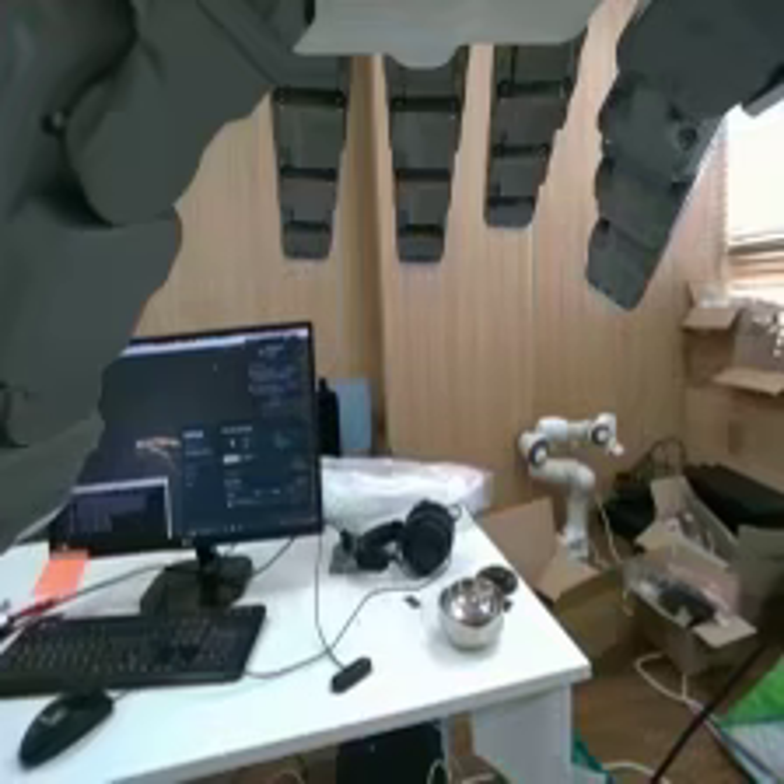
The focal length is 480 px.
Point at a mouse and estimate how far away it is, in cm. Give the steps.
Location: (64, 722)
Edge pixels: (48, 704), (76, 744)
Size in pixels = √((76 - 48)² + (744 - 704)²) = 49 px
Physical size ≈ 6.4 cm
Distance = focal length · physical size / size in pixels = 480 · 6.4 / 49 = 62.7 cm
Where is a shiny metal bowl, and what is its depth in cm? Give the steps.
Location: (470, 610)
Edge pixels: (439, 614), (502, 614)
Size in pixels = 502 - 439 = 63 px
Physical size ≈ 10.1 cm
Distance = focal length · physical size / size in pixels = 480 · 10.1 / 63 = 77.0 cm
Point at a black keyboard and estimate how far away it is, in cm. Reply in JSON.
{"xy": [211, 645], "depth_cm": 78.9}
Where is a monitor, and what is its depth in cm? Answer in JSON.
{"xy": [208, 442], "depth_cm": 95.2}
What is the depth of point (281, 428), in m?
0.958
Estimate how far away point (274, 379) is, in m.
0.960
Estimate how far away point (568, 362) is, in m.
2.771
